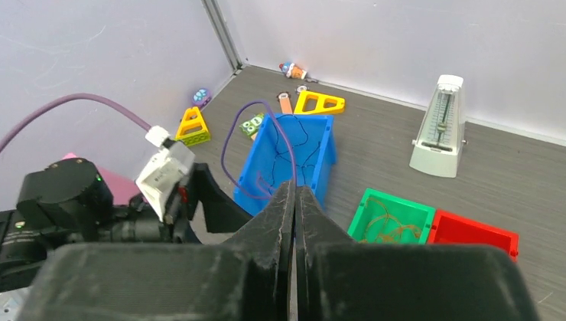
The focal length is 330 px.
In three-dimensional space, how far apart are the point at (491, 234) and the point at (487, 99), in centimeters? Leave out the unit.
Answer:
32.0
From the camera, how far is the point at (105, 13), in centimeters? Leave out the unit.
Answer:
73.3
Verify: the point at (551, 225) has smaller depth from the camera than the point at (291, 132).
Answer:
yes
By how much does the camera's distance to the point at (487, 99) exceed its distance to the point at (278, 194), in centimeters? Leave out the unit.
Answer:
54.1
i need the depth for the point at (491, 234)
I need it in centimeters. Leave out the unit.
Answer:
49.2
Depth to the point at (372, 202), please. I need it in centimeters. Leave out the unit.
Answer:
58.5
Could you work out the distance between the point at (372, 202) and the point at (551, 225), in centimeters? Leave out the unit.
Answer:
30.6
